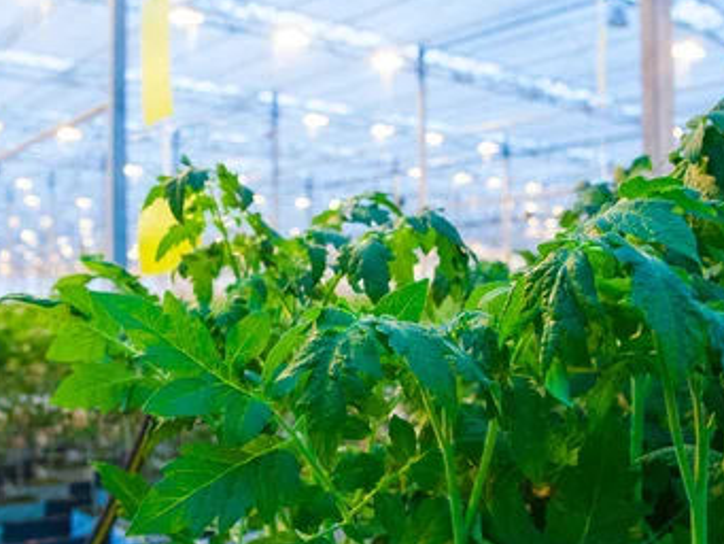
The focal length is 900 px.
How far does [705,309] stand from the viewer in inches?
18.5

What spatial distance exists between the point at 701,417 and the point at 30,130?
532 inches

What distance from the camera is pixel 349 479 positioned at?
0.65 metres

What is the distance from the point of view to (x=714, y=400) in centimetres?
52

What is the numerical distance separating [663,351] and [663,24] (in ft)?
5.11

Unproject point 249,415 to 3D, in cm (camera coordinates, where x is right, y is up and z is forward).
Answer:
(-6, -8, 48)

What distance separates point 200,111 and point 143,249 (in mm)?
10401

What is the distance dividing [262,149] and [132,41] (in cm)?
812

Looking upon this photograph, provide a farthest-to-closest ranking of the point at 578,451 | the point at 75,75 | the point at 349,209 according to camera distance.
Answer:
the point at 75,75, the point at 349,209, the point at 578,451

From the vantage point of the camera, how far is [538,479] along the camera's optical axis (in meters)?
0.58

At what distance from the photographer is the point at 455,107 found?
37.3ft

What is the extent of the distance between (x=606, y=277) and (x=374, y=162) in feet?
45.3

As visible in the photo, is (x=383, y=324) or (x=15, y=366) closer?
(x=383, y=324)

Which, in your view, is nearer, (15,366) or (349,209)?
(349,209)

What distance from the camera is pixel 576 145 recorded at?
13.0 m

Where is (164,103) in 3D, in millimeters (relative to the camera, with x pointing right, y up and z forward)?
(-395, 337, 1786)

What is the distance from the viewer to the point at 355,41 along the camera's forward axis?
8130mm

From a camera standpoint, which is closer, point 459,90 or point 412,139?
point 459,90

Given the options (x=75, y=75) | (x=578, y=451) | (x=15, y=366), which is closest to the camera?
(x=578, y=451)

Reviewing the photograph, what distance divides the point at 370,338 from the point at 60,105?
11.7 m

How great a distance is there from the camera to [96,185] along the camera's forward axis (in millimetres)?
17264

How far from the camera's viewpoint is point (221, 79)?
33.4ft

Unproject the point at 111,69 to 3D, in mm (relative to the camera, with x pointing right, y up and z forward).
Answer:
(-710, 574, 2530)
